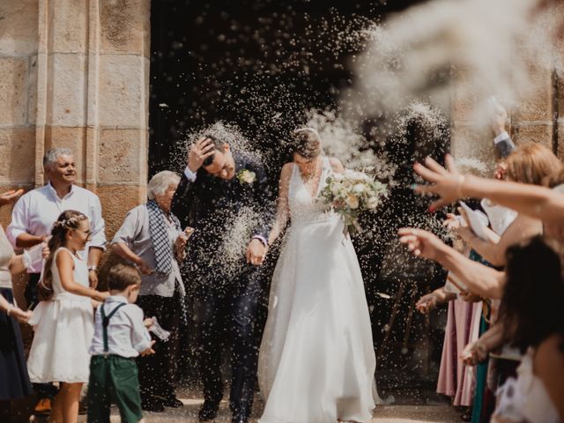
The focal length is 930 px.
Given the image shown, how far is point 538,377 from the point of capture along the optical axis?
10.4ft

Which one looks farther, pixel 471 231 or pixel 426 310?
pixel 426 310

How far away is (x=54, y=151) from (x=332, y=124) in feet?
13.7

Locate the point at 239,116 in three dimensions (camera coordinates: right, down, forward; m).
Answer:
(-0.45, -1.00, 9.77)

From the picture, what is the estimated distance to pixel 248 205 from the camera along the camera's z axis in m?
6.53

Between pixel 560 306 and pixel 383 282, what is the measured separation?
21.6 feet

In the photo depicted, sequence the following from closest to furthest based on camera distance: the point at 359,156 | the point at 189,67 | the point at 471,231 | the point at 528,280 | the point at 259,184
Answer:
the point at 528,280
the point at 471,231
the point at 259,184
the point at 189,67
the point at 359,156

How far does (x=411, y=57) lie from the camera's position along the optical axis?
30.7 ft

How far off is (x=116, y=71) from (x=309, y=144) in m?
1.98

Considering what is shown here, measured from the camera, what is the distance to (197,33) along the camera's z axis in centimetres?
942

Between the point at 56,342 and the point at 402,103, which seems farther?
the point at 402,103

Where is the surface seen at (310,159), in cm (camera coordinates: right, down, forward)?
(21, -38, 666)

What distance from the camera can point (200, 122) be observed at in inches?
369

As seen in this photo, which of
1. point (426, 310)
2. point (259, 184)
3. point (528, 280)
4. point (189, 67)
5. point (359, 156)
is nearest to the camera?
point (528, 280)

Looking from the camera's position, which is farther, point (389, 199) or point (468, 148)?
point (389, 199)

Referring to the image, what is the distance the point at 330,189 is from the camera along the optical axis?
6461 millimetres

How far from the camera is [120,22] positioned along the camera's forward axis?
7684mm

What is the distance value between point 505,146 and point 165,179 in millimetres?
2625

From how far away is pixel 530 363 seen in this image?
3.25 m

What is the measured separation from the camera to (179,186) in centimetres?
658

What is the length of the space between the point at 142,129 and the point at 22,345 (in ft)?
7.23

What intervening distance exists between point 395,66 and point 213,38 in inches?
77.4

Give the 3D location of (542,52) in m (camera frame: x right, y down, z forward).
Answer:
(2.05, -1.26, 7.33)
